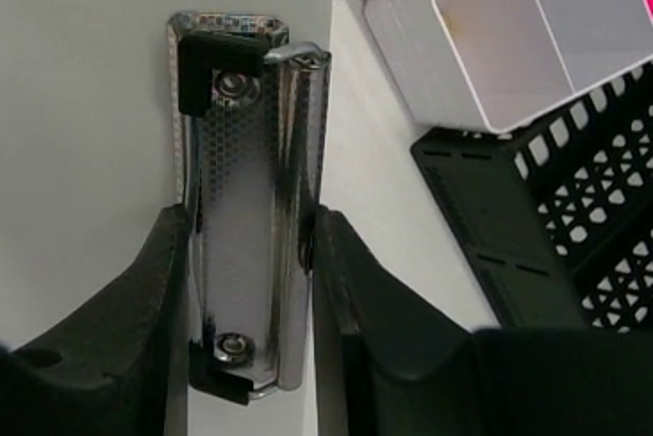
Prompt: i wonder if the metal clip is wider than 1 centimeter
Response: yes

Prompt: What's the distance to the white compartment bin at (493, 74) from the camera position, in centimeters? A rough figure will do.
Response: 44

